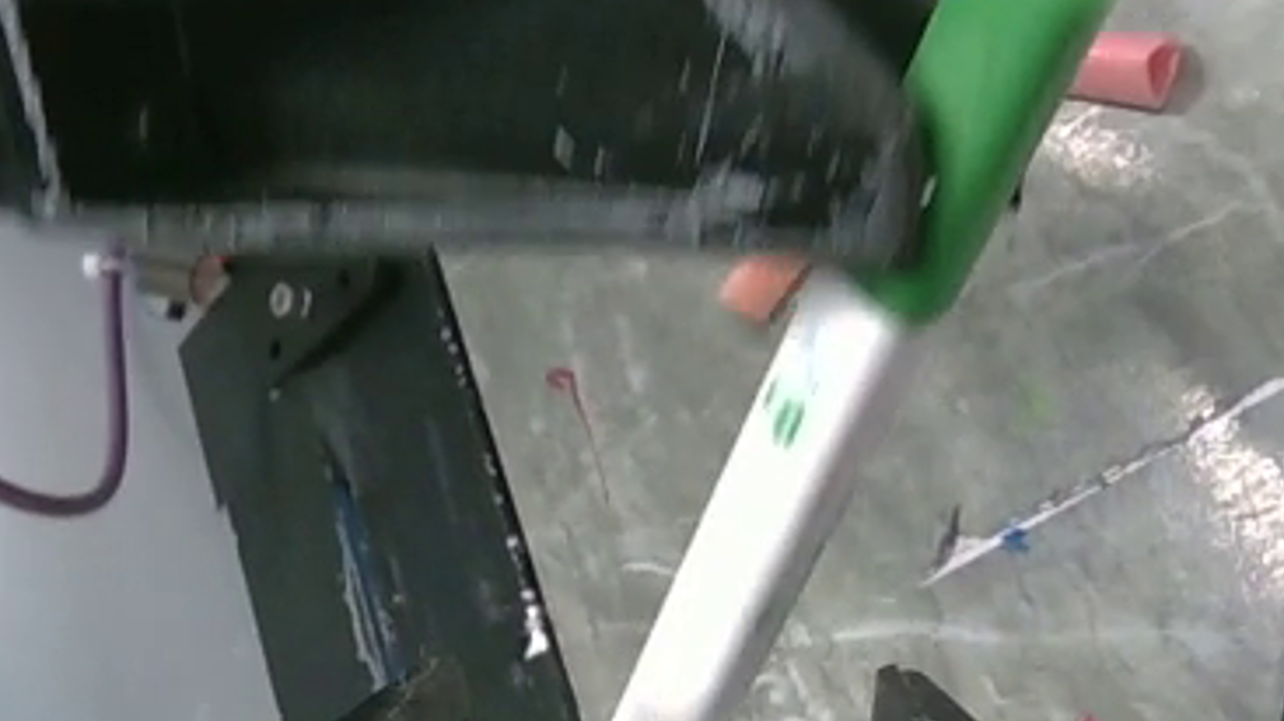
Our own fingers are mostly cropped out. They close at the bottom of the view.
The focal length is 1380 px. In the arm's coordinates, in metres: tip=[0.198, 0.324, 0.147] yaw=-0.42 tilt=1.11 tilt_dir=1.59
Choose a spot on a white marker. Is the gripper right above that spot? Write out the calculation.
White marker: at (739, 537)
Where the gripper would land: (662, 699)
Error right in the picture: about 0.017 m
Error up in the picture: about 0.016 m
Picture right, in the arm's axes = (cos(yaw), sin(yaw)) = (cos(-0.42), sin(-0.42)) = (0.913, -0.408)
Picture up, in the arm's axes = (-sin(yaw), cos(yaw)) = (0.408, 0.913)
Move = error right * picture right + error up * picture up = 0.017 * (0.913, -0.408) + 0.016 * (0.408, 0.913) = (0.022, 0.008) m
New position = tip + move = (0.198, 0.324) + (0.022, 0.008) = (0.220, 0.332) m
Length of the move = sqrt(0.022^2 + 0.008^2) = 0.023 m
Lined up (within 0.02 m)? 0.023 >= 0.02, so no
